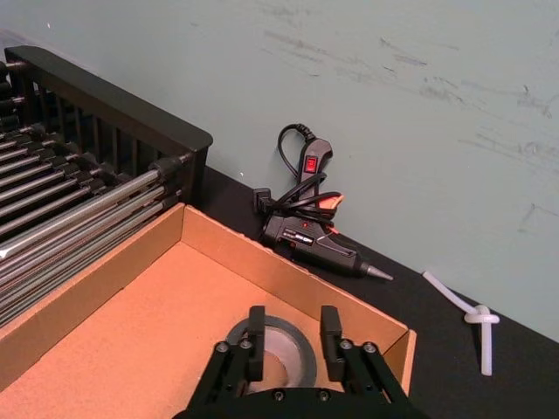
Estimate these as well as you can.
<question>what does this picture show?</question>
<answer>a robot gripper over a cardboard box holding a roll of tape, with a rack of metal rods, a corded tool and a knotted white strip around it.</answer>
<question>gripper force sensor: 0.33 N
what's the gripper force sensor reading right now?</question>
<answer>the gripper force sensor reads 0.33 N.</answer>
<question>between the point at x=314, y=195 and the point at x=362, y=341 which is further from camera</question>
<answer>point at x=314, y=195</answer>
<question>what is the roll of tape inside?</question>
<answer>the cardboard box</answer>
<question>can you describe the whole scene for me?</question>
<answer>a black gripper is reaching over an open cardboard box with a grey roll of tape in it. to the left is a black rack with a row of metal rods, and behind the box a dark corded tool with a red switch lies on a black surface. a knotted white strip sits off to the right, and there's a scuffed pale wall at the back.</answer>
